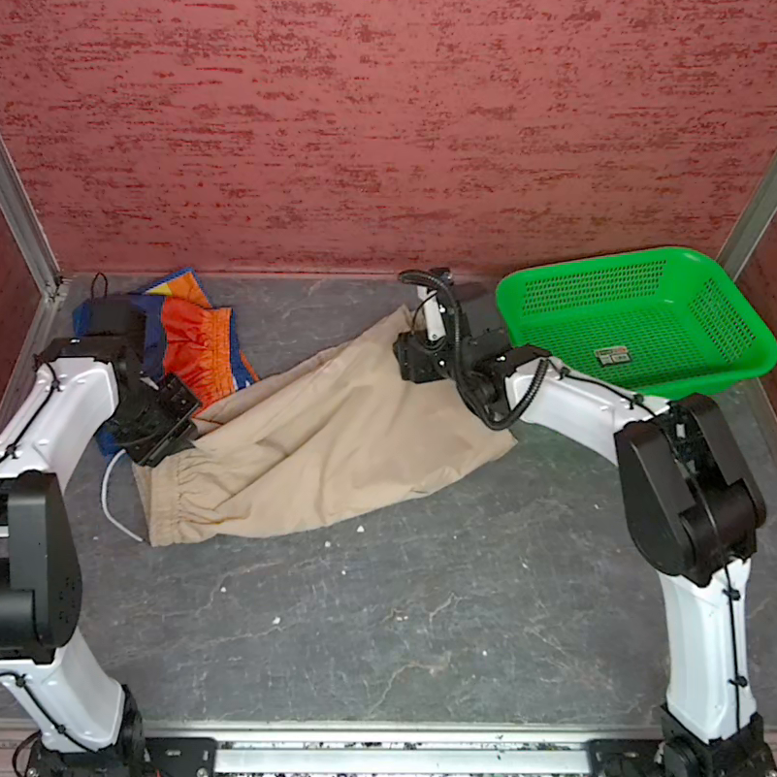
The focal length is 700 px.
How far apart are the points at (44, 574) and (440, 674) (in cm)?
52.5
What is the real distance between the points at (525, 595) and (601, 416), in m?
0.370
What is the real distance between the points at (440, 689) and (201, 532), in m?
0.343
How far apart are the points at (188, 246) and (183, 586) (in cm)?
58.7
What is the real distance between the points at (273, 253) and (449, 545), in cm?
59.6
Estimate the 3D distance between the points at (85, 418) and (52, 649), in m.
0.184
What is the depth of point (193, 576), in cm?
90.1
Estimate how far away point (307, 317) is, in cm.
118.7
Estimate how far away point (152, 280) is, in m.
1.228
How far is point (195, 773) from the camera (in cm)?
74.9
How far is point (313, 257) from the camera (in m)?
1.244
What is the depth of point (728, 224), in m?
1.196
